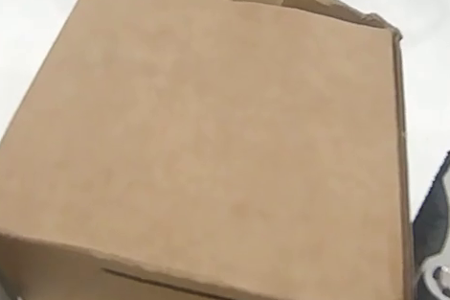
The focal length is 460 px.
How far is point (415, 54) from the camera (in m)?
0.23
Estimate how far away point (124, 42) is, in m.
0.10
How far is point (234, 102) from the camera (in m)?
0.10
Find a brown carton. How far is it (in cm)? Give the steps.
Location: (196, 179)
Edge pixels: (13, 118), (406, 206)
Size in the image = √((406 − 13)² + (206 − 118)²) = 403 px
Actual size ≈ 7.8 cm
Distance from the camera = focal length × actual size ÷ size in the image = 460 × 7.8 ÷ 403 = 8.9 cm
